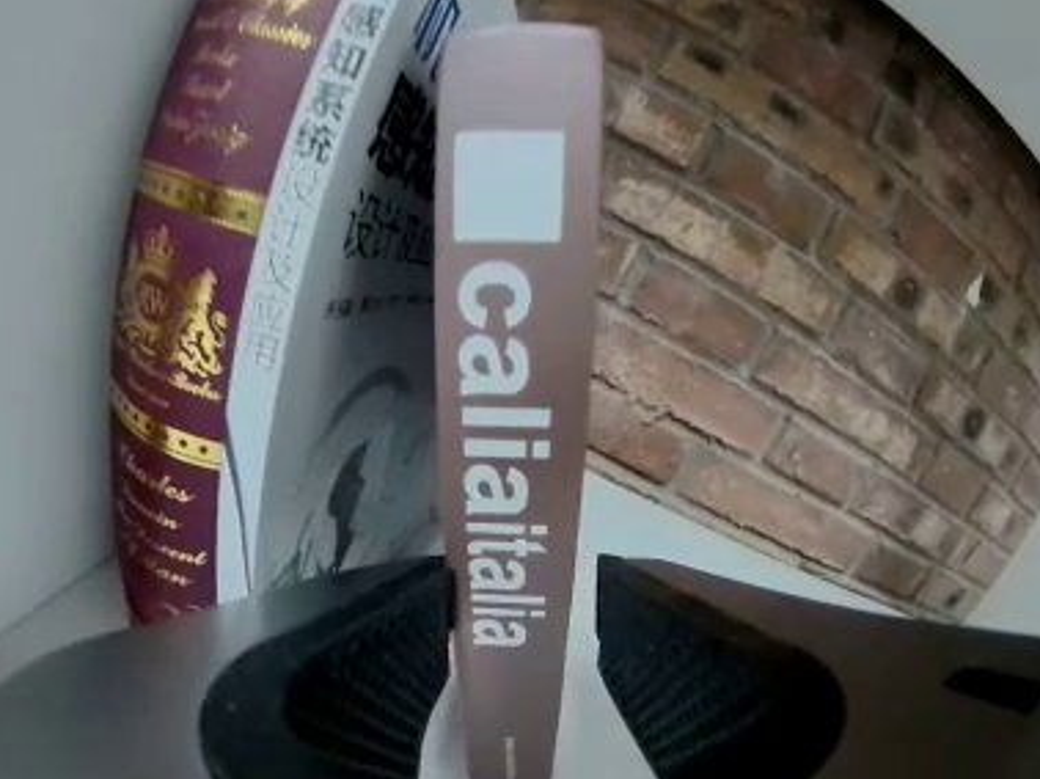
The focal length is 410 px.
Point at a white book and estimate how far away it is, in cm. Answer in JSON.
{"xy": [337, 276], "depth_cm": 8.2}
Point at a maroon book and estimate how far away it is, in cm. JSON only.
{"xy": [188, 331], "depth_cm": 8.1}
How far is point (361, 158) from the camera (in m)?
0.07
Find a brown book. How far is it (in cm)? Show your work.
Pixel: (510, 331)
Opposite edges: (438, 411), (587, 415)
Span in the image = sqrt((587 - 438)**2 + (415 - 411)**2) = 149 px
Physical span ~ 3.0 cm
Depth = focal length * physical span / span in the image = 410 * 3.0 / 149 = 8.3 cm
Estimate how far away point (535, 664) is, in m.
0.10
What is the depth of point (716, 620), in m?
0.06
